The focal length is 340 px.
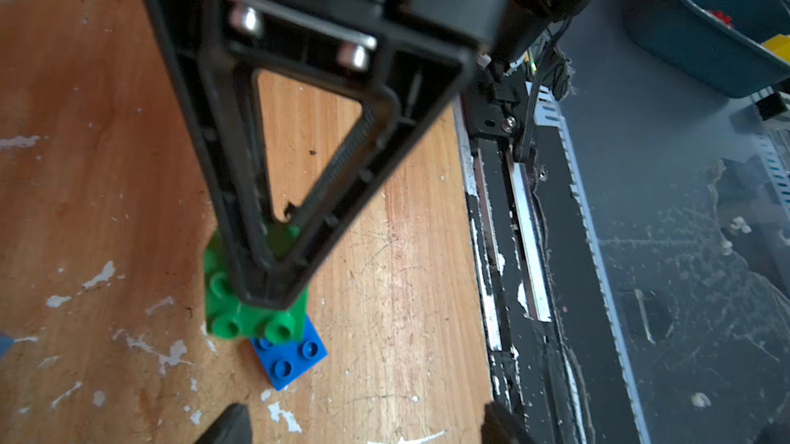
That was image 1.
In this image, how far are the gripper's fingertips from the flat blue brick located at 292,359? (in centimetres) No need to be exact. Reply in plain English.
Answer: Straight-line range from the fingertips to the flat blue brick located at 292,359: 10 centimetres.
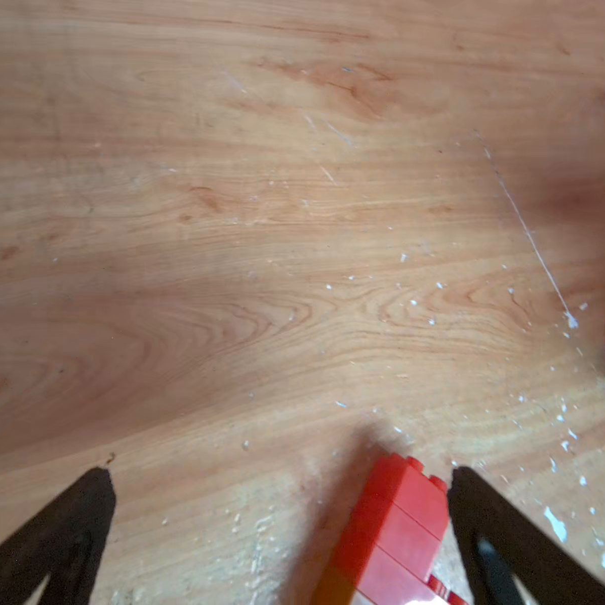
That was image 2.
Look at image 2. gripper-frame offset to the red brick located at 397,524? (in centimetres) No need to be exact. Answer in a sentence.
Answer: Relative to the gripper's fingertips, the red brick located at 397,524 is positioned 6 centimetres to the right, 8 centimetres down and 4 centimetres forward.
